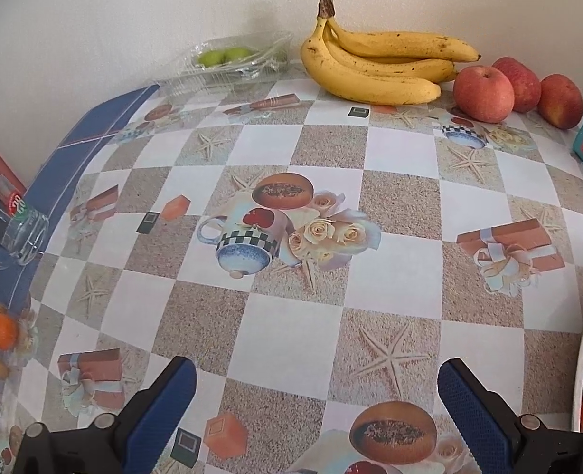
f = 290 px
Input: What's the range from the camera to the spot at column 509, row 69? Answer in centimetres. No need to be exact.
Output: It's about 24 centimetres away.
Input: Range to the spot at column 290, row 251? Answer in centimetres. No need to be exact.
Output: It's about 21 centimetres away.
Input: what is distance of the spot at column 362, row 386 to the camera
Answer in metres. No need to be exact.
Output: 0.15 metres.
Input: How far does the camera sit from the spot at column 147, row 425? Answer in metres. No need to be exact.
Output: The depth is 0.06 metres.
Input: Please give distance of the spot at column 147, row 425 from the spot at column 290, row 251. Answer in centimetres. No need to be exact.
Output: They're about 16 centimetres apart.
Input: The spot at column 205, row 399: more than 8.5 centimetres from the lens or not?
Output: Yes.
